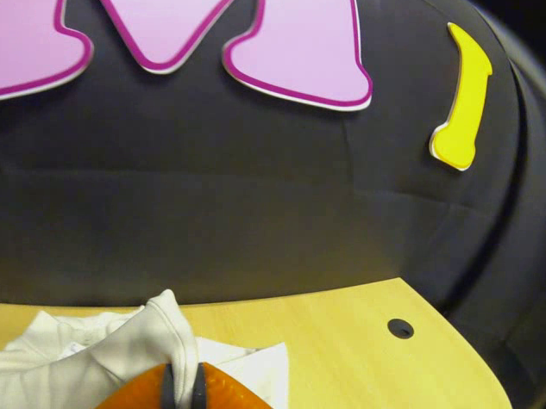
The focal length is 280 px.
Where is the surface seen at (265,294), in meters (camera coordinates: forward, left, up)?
(0.374, 0.007, -0.143)

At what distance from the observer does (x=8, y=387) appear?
0.100m

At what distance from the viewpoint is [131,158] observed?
0.601 ft

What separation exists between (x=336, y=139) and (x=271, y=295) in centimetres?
26.4

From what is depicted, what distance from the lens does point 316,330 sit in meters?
0.353

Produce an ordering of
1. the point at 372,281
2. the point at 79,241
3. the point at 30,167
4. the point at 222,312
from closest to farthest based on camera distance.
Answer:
the point at 30,167
the point at 79,241
the point at 222,312
the point at 372,281

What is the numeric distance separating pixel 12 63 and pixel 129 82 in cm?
8.9

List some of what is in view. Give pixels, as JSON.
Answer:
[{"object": "lifted sleeve", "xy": [153, 336]}]

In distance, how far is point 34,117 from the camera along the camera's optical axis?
132 mm

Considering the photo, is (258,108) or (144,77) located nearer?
(144,77)

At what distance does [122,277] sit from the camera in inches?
10.08

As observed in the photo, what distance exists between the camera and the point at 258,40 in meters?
0.164

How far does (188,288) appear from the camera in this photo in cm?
31.0

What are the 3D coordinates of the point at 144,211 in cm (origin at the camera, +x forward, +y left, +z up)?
(21.6, 10.8, -0.5)

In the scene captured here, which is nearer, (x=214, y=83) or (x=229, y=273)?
(x=214, y=83)

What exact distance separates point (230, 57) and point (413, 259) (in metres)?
0.471

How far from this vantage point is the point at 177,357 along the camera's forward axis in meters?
0.110

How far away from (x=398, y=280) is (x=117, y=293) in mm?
523
